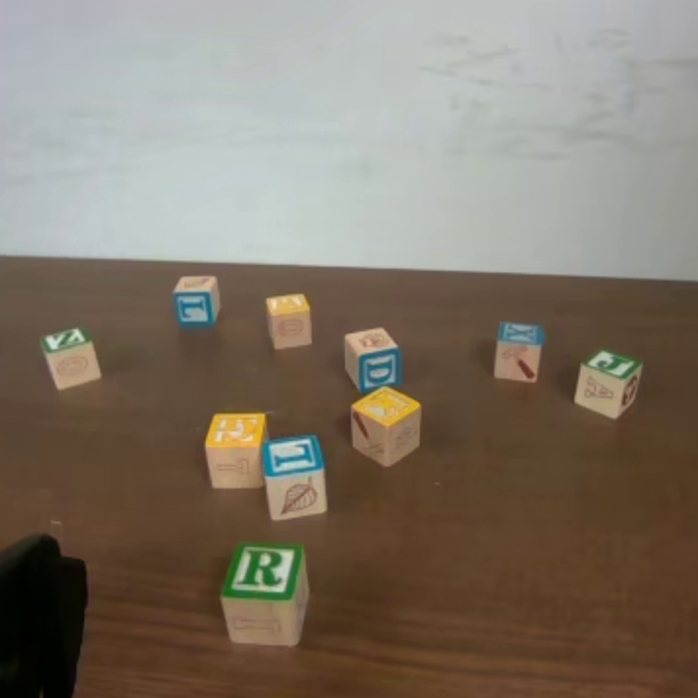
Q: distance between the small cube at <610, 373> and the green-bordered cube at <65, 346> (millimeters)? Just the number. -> 368
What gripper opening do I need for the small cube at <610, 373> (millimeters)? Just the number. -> 35
